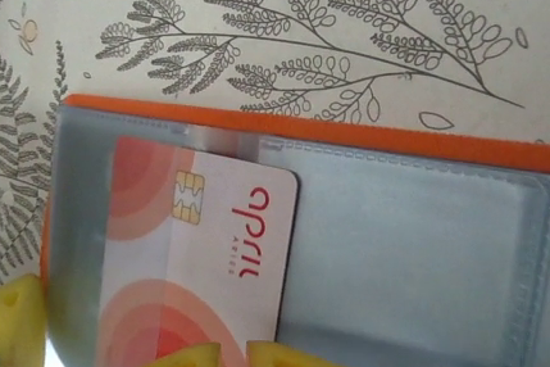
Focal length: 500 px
### Judging by the photo, is the open card holder located at (328, 121) left of the gripper fingertips or right of them?
right

### Is the gap between the gripper fingertips and the pale pink card at most 7.9 cm, measured in a straight line?
Yes.

### Which way, up or down in the image, would the open card holder located at (328, 121) have to slide to end up at the pale pink card?
down

